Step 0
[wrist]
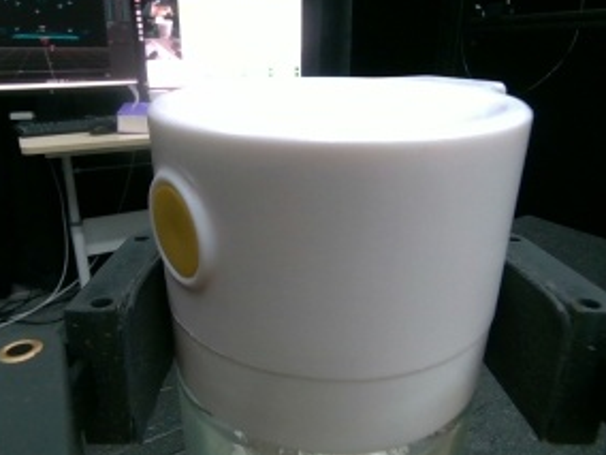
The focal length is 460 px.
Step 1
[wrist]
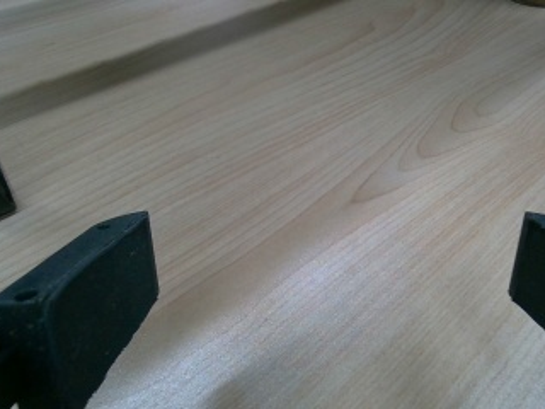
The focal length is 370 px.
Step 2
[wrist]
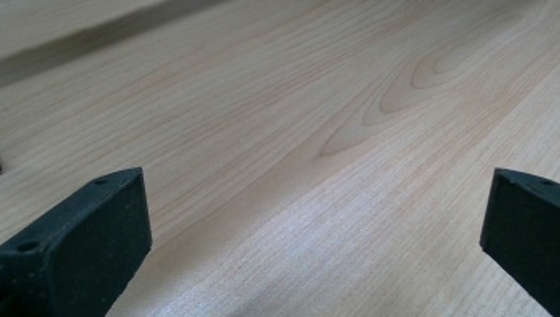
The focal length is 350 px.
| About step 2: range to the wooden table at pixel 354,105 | 18.6 centimeters |
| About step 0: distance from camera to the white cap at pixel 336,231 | 5.1 centimeters |
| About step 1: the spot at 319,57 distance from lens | 25.6 centimeters |
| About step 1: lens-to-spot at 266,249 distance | 14.7 centimeters |
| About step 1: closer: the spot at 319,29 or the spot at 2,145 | The spot at 2,145 |
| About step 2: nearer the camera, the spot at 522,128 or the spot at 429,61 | The spot at 522,128 |
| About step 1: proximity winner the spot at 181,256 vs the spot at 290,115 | The spot at 181,256 |
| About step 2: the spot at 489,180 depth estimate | 14.8 centimeters |
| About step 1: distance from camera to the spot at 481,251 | 13.7 centimeters |
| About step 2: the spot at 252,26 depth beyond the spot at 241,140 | 8.3 centimeters |
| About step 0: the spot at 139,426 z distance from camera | 7.0 centimeters |
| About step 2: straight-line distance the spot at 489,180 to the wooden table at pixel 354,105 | 7.3 centimeters |
